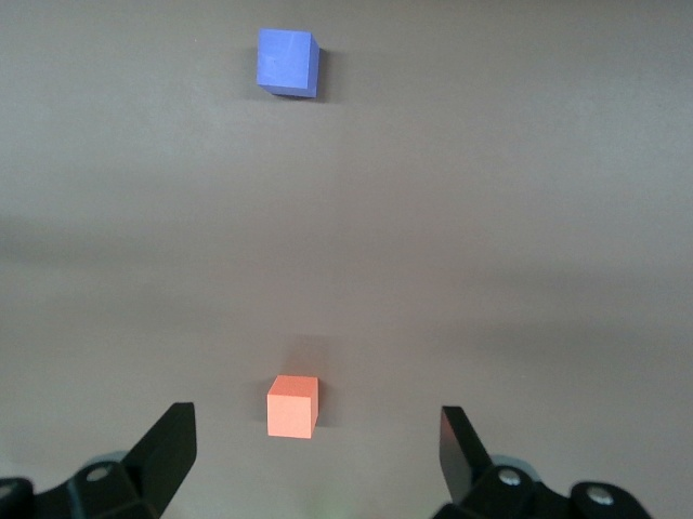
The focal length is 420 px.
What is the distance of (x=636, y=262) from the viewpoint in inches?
21.47

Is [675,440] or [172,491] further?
[675,440]

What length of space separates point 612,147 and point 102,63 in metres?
0.67

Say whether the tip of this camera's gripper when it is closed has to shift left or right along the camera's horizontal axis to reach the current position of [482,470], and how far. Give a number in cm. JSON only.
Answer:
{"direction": "right", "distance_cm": 4.7}

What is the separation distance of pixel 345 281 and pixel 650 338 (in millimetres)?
422

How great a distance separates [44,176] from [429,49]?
0.55 meters

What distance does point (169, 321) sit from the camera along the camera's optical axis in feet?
2.03

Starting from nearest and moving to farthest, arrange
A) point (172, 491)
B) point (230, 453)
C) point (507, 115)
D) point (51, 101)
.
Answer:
1. point (172, 491)
2. point (507, 115)
3. point (51, 101)
4. point (230, 453)

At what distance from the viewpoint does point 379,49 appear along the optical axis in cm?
51.8

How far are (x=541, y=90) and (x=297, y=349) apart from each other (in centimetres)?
47.3

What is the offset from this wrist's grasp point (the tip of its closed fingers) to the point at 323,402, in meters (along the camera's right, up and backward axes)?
(-0.028, -0.153, -0.463)

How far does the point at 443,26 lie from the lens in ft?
1.66

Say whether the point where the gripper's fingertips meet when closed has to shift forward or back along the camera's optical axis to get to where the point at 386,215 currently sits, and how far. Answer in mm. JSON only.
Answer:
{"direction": "forward", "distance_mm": 396}

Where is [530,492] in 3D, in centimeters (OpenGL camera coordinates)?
(4.3, -5.6, -10.0)

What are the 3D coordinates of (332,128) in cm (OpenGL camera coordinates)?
(-2.1, 17.3, -54.2)

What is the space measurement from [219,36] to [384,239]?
0.34 m

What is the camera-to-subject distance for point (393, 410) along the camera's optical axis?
62.0cm

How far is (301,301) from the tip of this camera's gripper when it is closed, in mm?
435

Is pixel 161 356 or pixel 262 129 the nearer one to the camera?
pixel 262 129

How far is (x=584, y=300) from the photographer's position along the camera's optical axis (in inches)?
22.11

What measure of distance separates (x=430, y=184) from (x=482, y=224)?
0.285 feet

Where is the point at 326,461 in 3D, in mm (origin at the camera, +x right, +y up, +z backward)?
(-35, -311, -648)

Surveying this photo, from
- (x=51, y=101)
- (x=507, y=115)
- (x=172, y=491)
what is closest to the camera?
(x=172, y=491)

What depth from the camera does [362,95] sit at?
531 millimetres

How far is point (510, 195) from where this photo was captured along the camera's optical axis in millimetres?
541

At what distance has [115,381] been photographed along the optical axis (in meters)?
0.65
